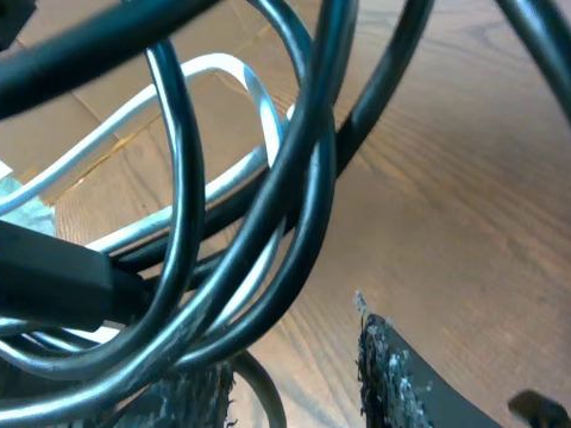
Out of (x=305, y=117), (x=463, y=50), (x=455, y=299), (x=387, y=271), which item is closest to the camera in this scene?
(x=305, y=117)

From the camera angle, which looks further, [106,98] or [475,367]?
[106,98]

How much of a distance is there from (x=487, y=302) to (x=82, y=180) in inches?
33.23

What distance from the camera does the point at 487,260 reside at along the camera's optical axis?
1.001 feet

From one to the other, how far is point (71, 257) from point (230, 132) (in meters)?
0.570

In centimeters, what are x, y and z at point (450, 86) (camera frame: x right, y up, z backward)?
(19.7, 15.3, -45.8)

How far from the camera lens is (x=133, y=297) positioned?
0.356 ft

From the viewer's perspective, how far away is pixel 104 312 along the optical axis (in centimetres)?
10.4

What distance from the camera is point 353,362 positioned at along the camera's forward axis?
30.6 centimetres

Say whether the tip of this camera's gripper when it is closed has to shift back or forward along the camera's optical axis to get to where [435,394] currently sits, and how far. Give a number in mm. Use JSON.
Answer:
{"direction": "back", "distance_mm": 36}

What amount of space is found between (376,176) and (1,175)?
2.569ft

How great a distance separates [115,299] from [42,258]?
0.022 meters

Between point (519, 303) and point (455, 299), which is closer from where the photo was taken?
point (519, 303)

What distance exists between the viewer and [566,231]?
28.9 cm

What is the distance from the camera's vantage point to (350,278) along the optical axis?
0.356 meters

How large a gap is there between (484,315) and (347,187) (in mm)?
200

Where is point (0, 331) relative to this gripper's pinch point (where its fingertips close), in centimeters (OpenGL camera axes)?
(-7.8, 0.2, -1.0)

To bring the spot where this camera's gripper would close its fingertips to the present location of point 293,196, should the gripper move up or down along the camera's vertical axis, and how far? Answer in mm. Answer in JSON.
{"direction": "up", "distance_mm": 38}

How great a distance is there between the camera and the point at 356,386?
0.962ft

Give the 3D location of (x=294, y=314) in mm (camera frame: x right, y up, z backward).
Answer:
(9, -94, -362)

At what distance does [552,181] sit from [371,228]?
157 mm

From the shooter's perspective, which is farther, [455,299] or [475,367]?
[455,299]

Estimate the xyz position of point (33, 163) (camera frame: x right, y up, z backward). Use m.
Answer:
(-0.531, 0.107, -0.810)

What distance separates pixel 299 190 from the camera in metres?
0.080

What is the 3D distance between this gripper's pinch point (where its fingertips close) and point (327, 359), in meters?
0.242

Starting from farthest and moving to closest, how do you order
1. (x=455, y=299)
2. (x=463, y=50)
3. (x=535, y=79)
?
1. (x=463, y=50)
2. (x=535, y=79)
3. (x=455, y=299)

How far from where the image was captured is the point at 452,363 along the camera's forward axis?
27.1 centimetres
